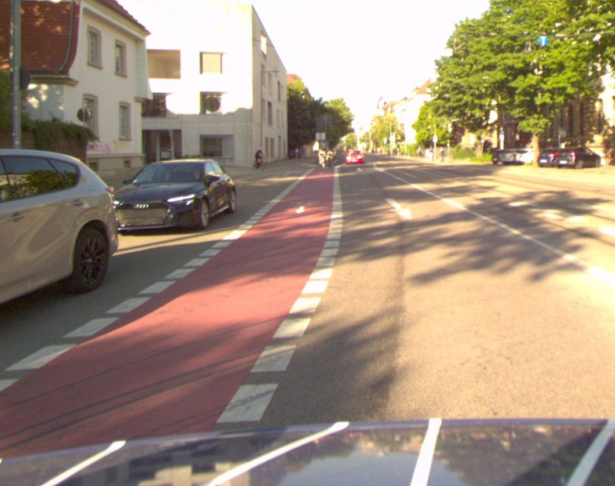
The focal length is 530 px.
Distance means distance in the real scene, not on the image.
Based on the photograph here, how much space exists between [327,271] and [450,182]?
16.7 m

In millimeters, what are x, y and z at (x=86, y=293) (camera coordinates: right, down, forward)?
(-2381, 511, 7016)

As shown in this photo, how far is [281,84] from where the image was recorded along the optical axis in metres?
65.8

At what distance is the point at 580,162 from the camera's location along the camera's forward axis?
3223cm

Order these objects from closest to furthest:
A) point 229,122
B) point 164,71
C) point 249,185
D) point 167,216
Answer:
1. point 167,216
2. point 249,185
3. point 229,122
4. point 164,71

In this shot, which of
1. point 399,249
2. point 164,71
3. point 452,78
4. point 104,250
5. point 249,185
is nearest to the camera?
point 104,250

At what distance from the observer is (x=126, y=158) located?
97.8 feet

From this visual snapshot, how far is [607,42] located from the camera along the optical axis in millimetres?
21388

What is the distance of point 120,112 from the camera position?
29.5 m

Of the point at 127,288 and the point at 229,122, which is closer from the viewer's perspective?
the point at 127,288

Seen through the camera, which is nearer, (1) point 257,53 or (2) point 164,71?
(1) point 257,53

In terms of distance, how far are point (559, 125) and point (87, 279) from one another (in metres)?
48.4

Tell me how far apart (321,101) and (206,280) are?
74.5 metres

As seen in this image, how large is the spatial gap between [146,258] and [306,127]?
235ft

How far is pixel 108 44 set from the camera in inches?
1071

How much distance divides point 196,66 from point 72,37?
22795 mm

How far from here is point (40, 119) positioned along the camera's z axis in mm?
23545

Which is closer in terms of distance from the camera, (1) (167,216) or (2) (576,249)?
(2) (576,249)

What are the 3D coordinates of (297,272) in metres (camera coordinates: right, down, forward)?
(-0.06, 0.39, 7.81)

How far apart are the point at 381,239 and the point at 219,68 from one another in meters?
39.2

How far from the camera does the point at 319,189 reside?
71.2 ft

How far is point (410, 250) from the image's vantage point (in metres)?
8.73

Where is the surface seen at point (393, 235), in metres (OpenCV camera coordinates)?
(1.70, -0.12, 10.15)
